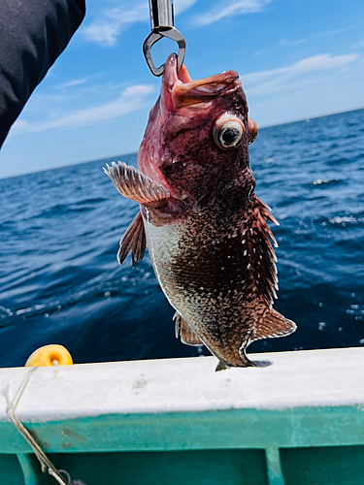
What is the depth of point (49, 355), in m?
0.598
